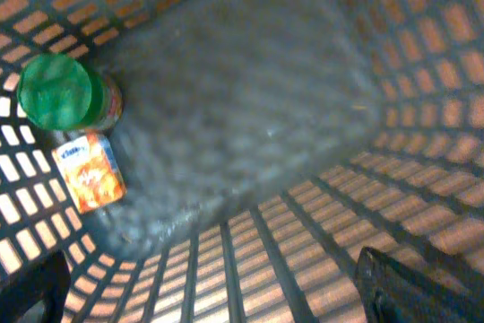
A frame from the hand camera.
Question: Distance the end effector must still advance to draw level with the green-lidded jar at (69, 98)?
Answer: approx. 17.2 cm

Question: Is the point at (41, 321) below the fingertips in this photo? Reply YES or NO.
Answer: YES

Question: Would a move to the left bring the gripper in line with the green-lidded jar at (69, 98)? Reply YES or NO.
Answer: YES

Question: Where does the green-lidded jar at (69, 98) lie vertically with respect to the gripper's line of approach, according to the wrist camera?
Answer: 1.3 cm up

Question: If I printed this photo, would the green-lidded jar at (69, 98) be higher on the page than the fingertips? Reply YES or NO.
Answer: YES

